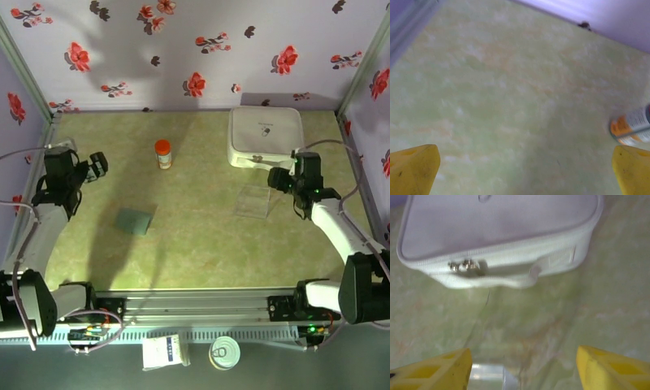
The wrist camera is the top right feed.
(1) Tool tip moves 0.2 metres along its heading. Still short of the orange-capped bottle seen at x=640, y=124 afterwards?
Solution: no
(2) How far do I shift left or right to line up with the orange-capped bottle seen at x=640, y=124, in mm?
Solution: right 179 millimetres
